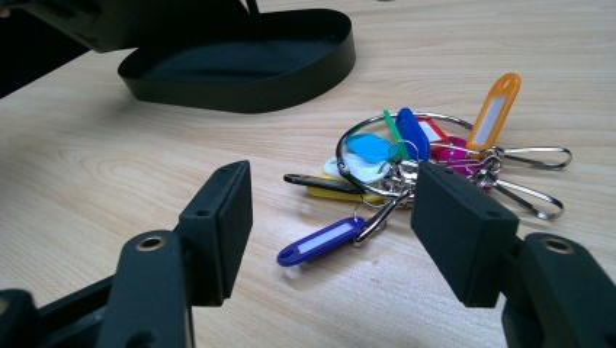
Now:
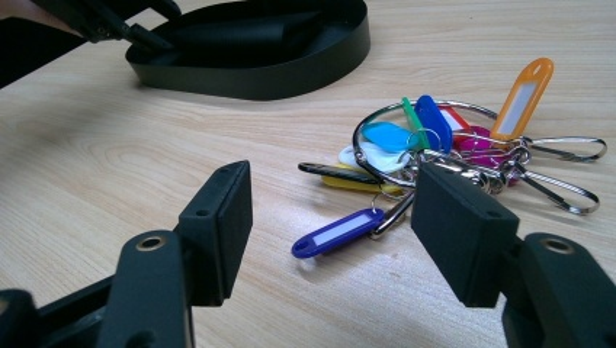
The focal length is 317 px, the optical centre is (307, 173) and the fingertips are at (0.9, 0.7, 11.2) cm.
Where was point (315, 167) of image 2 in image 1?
[300, 178]
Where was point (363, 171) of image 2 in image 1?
[346, 182]
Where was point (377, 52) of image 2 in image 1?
[361, 66]
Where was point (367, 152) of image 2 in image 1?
[350, 163]
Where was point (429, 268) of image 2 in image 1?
[407, 274]
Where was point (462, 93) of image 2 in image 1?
[442, 105]
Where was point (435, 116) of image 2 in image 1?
[413, 128]
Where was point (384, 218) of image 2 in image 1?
[365, 226]
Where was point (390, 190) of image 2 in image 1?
[371, 199]
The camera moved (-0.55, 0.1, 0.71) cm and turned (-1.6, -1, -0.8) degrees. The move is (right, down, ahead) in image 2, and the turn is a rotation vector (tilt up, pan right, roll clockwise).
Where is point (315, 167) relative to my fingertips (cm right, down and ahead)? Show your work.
Same point in image 1: (300, 178)
Lens distortion: small
Without the rotation = (300, 178) rotated by (1.6, 1, 0.8) degrees = (306, 169)
Disparity in x = 306 - 315 = -9 px, too small to triangulate
Estimated depth ≈ 17.2 cm
Right of the camera = (x - centre x) · depth / focal length = (315 - 307) · 17.2 / 317 = 0.4 cm
Down from the camera = (y - centre y) · depth / focal length = (167 - 173) · 17.2 / 317 = -0.3 cm
Offset = (right, down, depth) - fingertips = (0.4, -0.3, 17.2) - (0.9, 0.7, 11.2) = (-0.5, -1.0, 6.0) cm
Between the fingers? no
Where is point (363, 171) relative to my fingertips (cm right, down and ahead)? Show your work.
Same point in image 1: (346, 182)
Lens distortion: small, but the point shifts too little to triangulate reliably
Estimated depth ≈ 17.2 cm
Right of the camera = (x - centre x) · depth / focal length = (363 - 307) · 17.2 / 317 = 3.0 cm
Down from the camera = (y - centre y) · depth / focal length = (171 - 173) · 17.2 / 317 = -0.1 cm
Offset = (right, down, depth) - fingertips = (3.0, -0.1, 17.2) - (0.9, 0.7, 11.2) = (2.1, -0.8, 6.0) cm
Between the fingers? no
